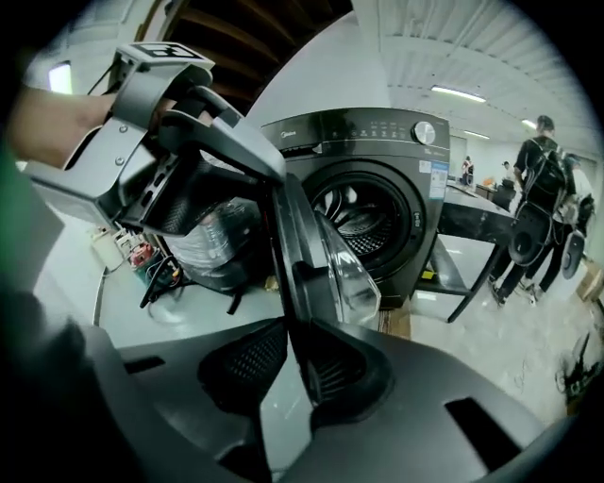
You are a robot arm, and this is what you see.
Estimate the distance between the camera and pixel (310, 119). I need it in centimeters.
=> 31.6 centimetres.
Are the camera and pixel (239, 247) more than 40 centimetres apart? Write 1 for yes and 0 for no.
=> 1
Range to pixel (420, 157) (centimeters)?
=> 28.3 centimetres.
